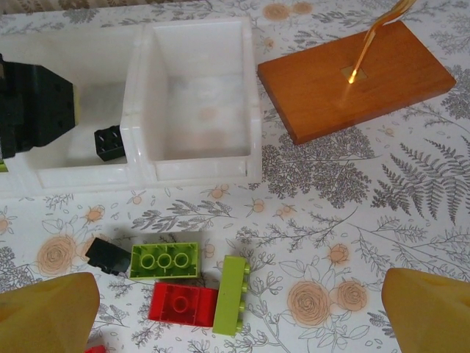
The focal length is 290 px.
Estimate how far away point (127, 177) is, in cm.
28.8
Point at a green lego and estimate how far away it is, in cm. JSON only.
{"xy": [230, 304], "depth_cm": 24.1}
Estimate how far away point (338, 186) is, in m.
0.31
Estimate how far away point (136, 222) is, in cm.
30.9
